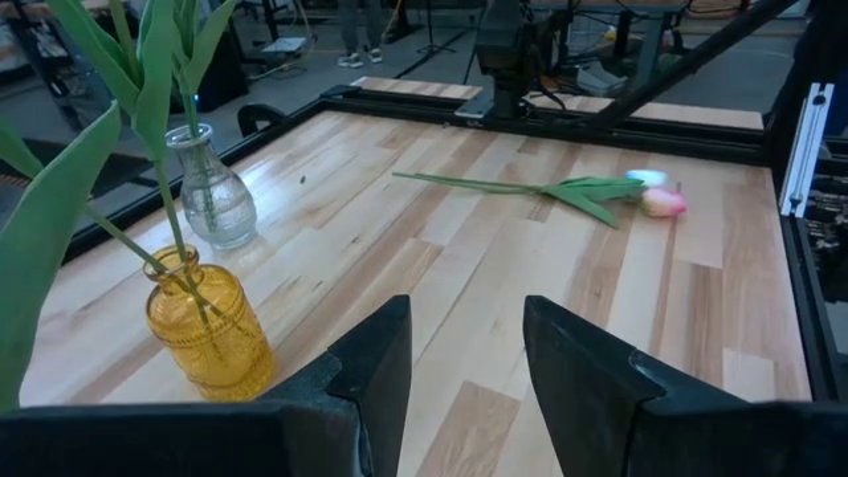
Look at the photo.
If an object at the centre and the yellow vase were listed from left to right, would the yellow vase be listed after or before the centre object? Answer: before
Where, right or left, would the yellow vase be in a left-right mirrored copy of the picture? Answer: right
